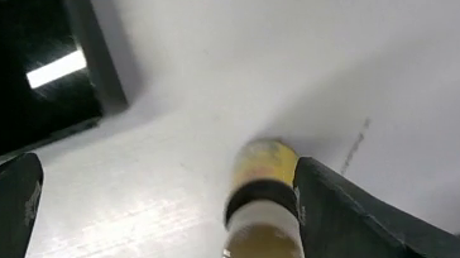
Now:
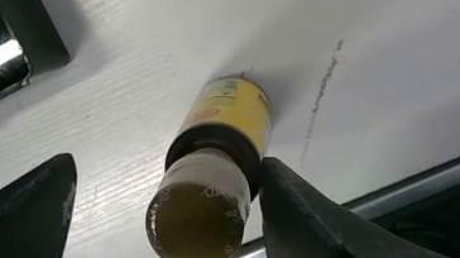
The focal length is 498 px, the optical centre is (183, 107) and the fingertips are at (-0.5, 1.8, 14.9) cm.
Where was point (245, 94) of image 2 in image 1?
[287, 156]
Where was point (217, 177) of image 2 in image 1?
[287, 223]
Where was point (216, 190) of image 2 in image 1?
[284, 231]
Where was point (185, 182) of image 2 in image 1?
[261, 223]
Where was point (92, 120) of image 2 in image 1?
[140, 164]
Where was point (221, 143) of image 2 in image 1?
[276, 196]
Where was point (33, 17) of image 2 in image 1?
[101, 65]
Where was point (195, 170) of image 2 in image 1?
[268, 215]
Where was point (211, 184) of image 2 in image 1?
[280, 226]
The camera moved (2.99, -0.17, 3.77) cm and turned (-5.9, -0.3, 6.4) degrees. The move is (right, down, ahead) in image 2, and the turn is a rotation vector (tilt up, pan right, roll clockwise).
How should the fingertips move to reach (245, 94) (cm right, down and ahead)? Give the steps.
Match in image 1: (287, 156)
Lens distortion: small
Without the rotation = (287, 156) rotated by (5.9, 0.3, -6.4) degrees = (291, 93)
Parallax in x = 291 - 245 = 46 px
Pixels from centre = 291 - 183 = 108 px
Depth = (focal length * move right - pixels from centre * move ahead) / parallax = (498 * 2.99 - 108 * 3.77) / 46 = (1489.02 - 407.16) / 46 = 1081.86 / 46 = 23.5 cm
Right of the camera = (x - centre x) * depth / focal length = (245 - 183) * 23.5 / 498 = 2.9 cm
Down from the camera = (y - centre y) * depth / focal length = (94 - 107) * 23.5 / 498 = -0.6 cm
From the fingertips = (right, down, depth) - fingertips = (2.9, -0.6, 23.5) - (-0.5, 1.8, 14.9) = (3.4, -2.4, 8.6) cm
Between the fingers? no
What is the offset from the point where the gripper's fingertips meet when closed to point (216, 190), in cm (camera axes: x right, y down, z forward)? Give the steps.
Match in image 1: (284, 231)
Lens distortion: small
Without the rotation = (284, 231) rotated by (5.9, 0.3, -6.4) degrees = (295, 166)
Parallax in x = 295 - 216 = 79 px
Pixels from centre = 295 - 183 = 112 px
Depth = (focal length * move right - pixels from centre * move ahead) / parallax = (498 * 2.99 - 112 * 3.77) / 79 = (1489.02 - 422.24) / 79 = 1066.78 / 79 = 13.5 cm
Right of the camera = (x - centre x) * depth / focal length = (216 - 183) * 13.5 / 498 = 0.9 cm
Down from the camera = (y - centre y) * depth / focal length = (190 - 107) * 13.5 / 498 = 2.2 cm
From the fingertips = (right, down, depth) - fingertips = (0.9, 2.2, 13.5) - (-0.5, 1.8, 14.9) = (1.4, 0.4, -1.4) cm
Between the fingers? yes
